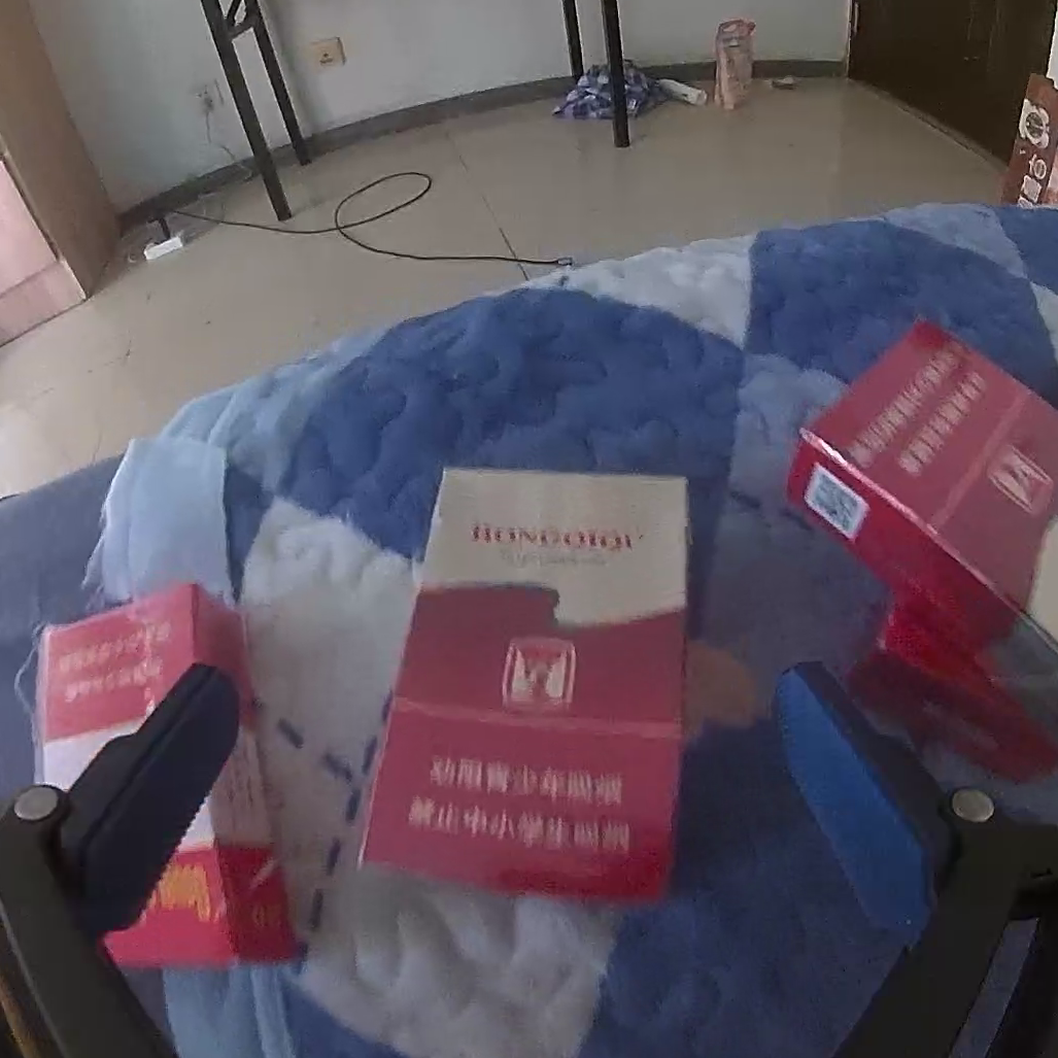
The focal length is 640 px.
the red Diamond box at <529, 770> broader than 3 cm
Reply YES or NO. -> YES
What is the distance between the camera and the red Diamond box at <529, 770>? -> 9.3 cm
